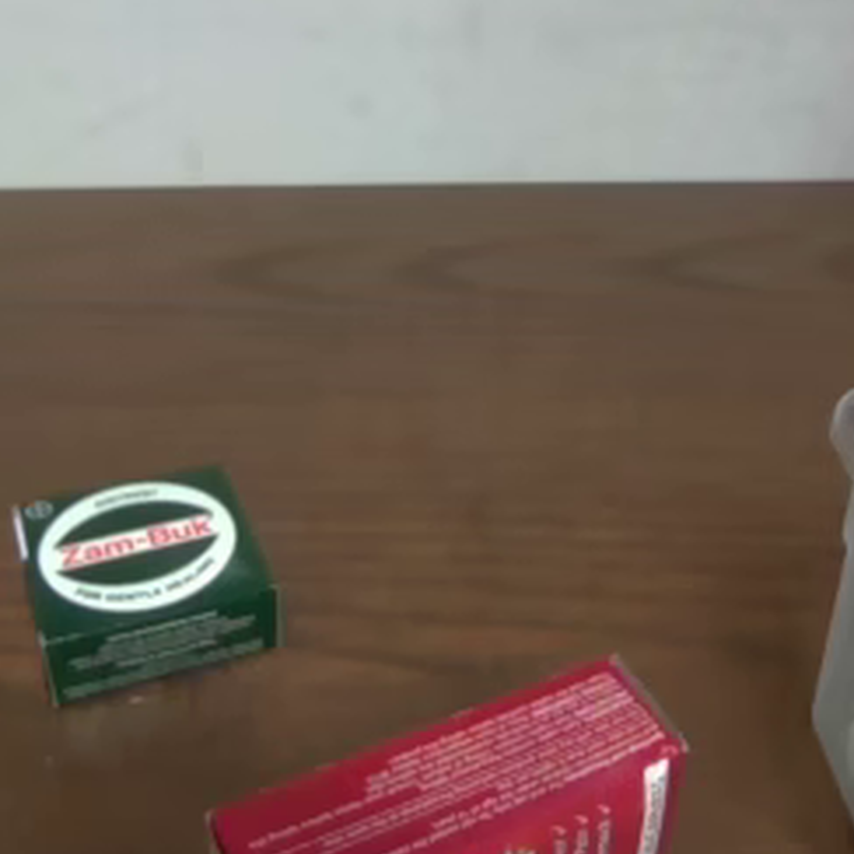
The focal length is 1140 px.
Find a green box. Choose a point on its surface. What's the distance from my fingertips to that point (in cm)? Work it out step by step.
Where the fingertips would meet: pixel (425, 758), depth ~ 9.5 cm
Green box: pixel (152, 586), depth ~ 31.3 cm
Forward = object depth - fingertip depth = 31.3 - 9.5 = 21.8 cm
Right of the fingertips ~ -7.8 cm
Down from the fingertips ~ 3.0 cm
Distance = sqrt(forward**2 + right**2 + down**2) = sqrt(21.8**2 + (-7.8)**2 + 3.0**2) = 23.3 cm
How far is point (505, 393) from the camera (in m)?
0.45
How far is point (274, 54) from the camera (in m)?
0.58
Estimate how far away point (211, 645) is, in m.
0.32
